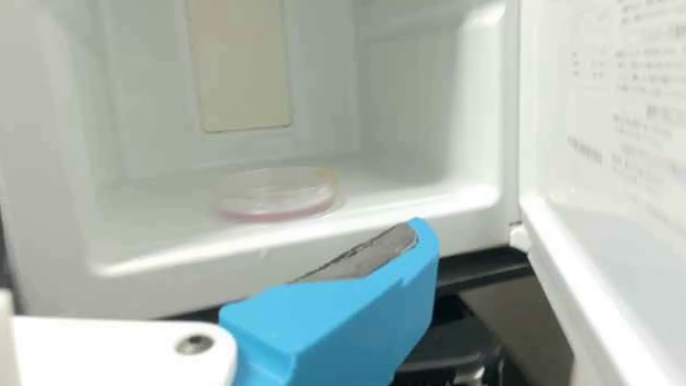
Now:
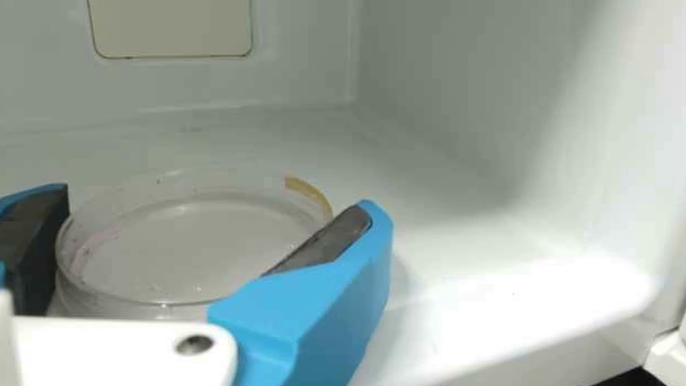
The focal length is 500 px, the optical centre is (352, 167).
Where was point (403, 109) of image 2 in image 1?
[388, 146]
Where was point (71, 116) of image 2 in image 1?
[188, 167]
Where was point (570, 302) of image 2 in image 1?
[456, 203]
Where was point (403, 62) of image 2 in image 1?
[385, 118]
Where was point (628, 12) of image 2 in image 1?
[469, 66]
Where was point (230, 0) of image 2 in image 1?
[279, 93]
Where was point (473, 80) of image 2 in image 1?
[419, 117]
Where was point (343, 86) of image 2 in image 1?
[352, 140]
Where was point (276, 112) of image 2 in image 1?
[309, 159]
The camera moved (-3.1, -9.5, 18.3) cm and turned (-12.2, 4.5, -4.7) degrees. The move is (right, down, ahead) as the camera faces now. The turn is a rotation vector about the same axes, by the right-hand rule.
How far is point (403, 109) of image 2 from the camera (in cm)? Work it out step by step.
Same point in image 1: (388, 146)
Lens distortion: small
Without the rotation = (388, 146) rotated by (12.2, -4.5, 4.7) degrees = (355, 39)
Disparity in y = 39 - 109 = -70 px
Pixels from centre = 39 - 167 = -128 px
Depth = (focal length × move down - pixels from centre × move ahead) / disparity = (500 × (-9.5) - (-128) × 18.3) / (-70) = (-4750 - (-2342.4)) / (-70) = -2407.6 / (-70) = 34.4 cm
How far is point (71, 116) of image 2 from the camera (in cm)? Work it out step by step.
Same point in image 1: (188, 167)
Lens distortion: small
Without the rotation = (188, 167) rotated by (12.2, -4.5, 4.7) degrees = (143, 41)
Disparity in y = 41 - 116 = -75 px
Pixels from centre = 41 - 167 = -126 px
Depth = (focal length × move down - pixels from centre × move ahead) / disparity = (500 × (-9.5) - (-126) × 18.3) / (-75) = (-4750 - (-2305.8)) / (-75) = -2444.2 / (-75) = 32.6 cm
